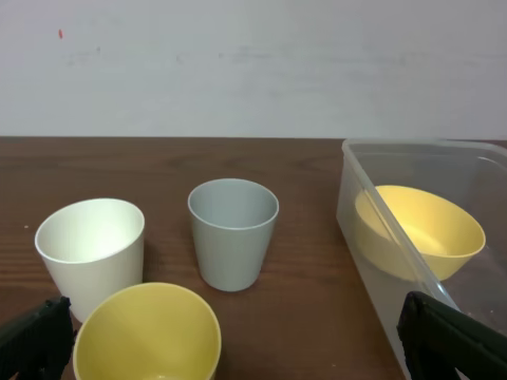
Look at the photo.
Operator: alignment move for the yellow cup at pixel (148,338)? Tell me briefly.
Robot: 53 mm to the left and 115 mm down should do it.
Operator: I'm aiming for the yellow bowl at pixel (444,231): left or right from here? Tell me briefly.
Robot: Looks like right.
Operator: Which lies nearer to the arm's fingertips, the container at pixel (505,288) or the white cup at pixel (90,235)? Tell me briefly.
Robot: The nearer one: the white cup.
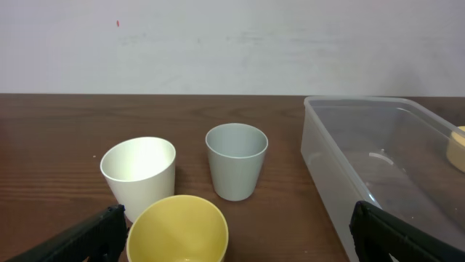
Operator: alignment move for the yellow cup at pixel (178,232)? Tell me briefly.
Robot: 53 mm to the left and 115 mm down should do it.
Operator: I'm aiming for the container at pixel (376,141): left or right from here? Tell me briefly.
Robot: Looks like right.
